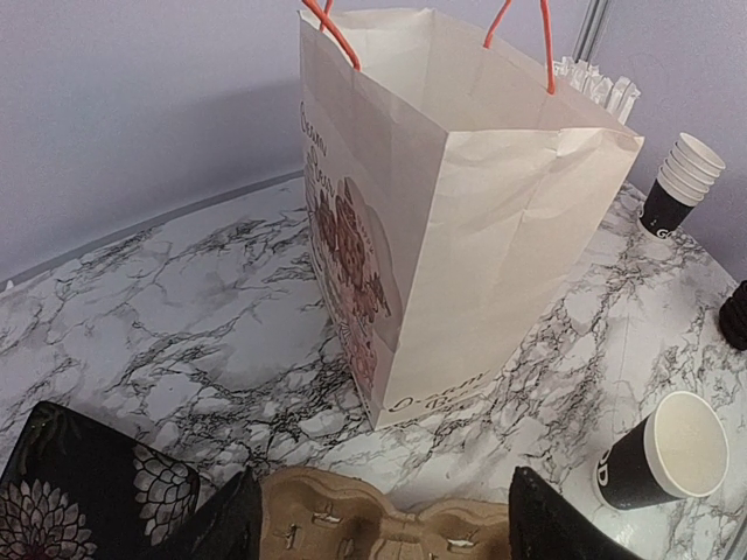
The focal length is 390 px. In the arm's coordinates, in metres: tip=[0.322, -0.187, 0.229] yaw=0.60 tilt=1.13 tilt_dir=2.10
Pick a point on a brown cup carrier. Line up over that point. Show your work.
Brown cup carrier: pixel (328, 516)
Where the gripper would land: (351, 540)
Error right in the image ≈ -0.017 m
Error up in the image ≈ 0.019 m
Image right, in the arm's axes = (cos(yaw), sin(yaw)) = (cos(0.60), sin(0.60)) = (0.825, 0.565)
Image up, in the arm's axes = (-sin(yaw), cos(yaw)) = (-0.565, 0.825)
Move = error right · image right + error up · image up = -0.017 · (0.825, 0.565) + 0.019 · (-0.565, 0.825) = (-0.025, 0.006) m
New position = tip + move = (0.322, -0.187) + (-0.025, 0.006) = (0.297, -0.181) m
Distance to move = √((-0.025)² + 0.006²) = 0.026 m
Lined up before moving (within 0.02 m)? 0.026 ≥ 0.02, so no
